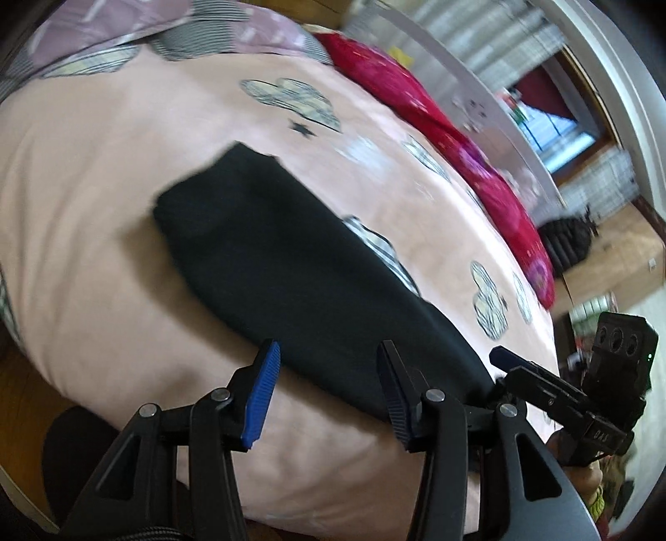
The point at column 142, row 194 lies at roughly 0.169 m from the camera.
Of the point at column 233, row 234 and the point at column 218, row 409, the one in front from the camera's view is the point at column 218, row 409.
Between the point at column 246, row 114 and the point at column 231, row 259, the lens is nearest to the point at column 231, row 259.
